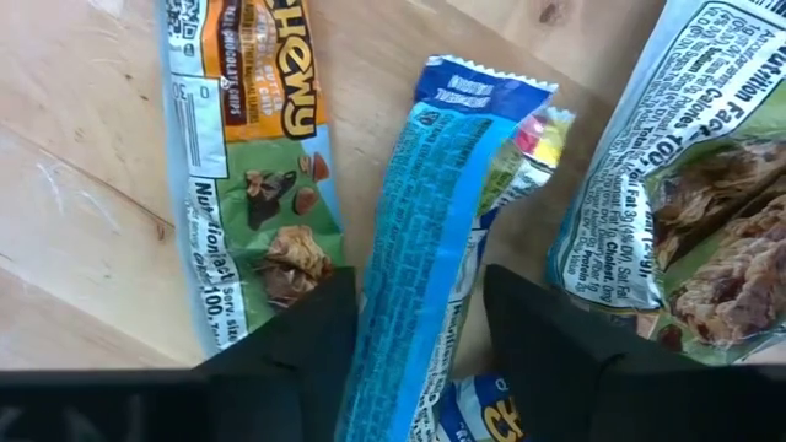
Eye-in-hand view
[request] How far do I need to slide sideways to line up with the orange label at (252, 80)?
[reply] Left by 43 mm.
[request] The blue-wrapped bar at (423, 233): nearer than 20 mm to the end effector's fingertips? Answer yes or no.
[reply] No.
